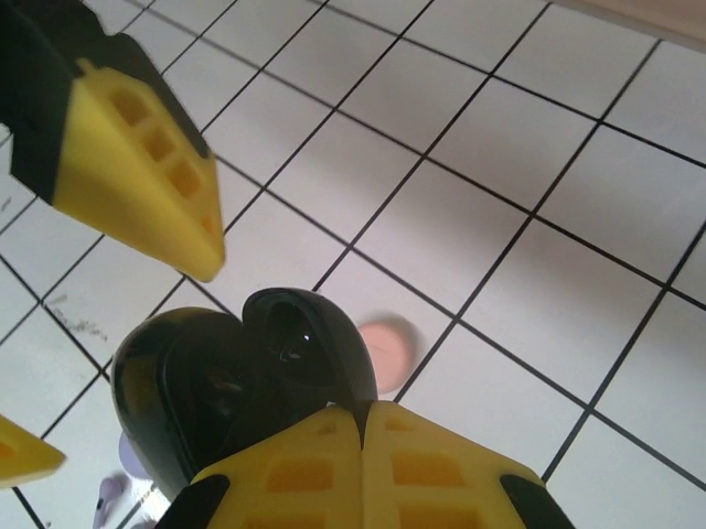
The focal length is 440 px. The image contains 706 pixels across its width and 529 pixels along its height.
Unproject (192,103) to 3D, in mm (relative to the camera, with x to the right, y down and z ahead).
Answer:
(-162, -168, 439)

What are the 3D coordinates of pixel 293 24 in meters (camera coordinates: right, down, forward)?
(-0.061, -0.256, 0.452)

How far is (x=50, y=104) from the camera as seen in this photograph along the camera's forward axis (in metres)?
0.113

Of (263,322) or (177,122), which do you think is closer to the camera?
(263,322)

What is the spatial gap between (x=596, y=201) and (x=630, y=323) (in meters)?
0.094

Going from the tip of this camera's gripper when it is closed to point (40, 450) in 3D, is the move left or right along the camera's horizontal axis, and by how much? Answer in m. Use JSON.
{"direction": "left", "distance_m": 0.065}

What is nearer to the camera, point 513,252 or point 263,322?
point 263,322

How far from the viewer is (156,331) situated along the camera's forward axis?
79mm

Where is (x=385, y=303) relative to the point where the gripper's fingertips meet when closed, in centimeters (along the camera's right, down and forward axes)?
(2.2, -0.9, 23.1)

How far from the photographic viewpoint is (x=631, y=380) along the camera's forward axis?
0.902 feet

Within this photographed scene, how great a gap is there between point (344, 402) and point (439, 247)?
26.1 centimetres

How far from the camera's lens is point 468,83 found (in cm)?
38.3

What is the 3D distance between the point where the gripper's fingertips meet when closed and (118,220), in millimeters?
96

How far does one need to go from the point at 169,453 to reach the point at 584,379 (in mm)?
276

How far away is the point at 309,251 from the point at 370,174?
0.084 meters

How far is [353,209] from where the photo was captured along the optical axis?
0.358m

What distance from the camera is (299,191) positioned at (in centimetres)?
37.5

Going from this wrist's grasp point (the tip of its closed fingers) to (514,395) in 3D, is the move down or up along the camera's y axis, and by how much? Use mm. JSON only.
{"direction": "down", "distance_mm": 48}

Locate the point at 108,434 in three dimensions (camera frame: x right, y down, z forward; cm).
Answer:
(-18.5, 12.6, 32.7)

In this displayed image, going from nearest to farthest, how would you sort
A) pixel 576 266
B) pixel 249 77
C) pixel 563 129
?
1. pixel 576 266
2. pixel 563 129
3. pixel 249 77

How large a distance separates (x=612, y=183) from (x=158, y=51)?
0.473 metres

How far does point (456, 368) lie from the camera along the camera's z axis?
29.8cm

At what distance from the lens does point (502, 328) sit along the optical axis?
0.302 meters

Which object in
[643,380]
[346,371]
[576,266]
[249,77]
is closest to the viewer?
[346,371]

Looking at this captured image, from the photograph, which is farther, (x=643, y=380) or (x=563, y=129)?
(x=563, y=129)

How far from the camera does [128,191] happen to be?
0.405ft

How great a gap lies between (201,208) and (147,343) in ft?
0.207
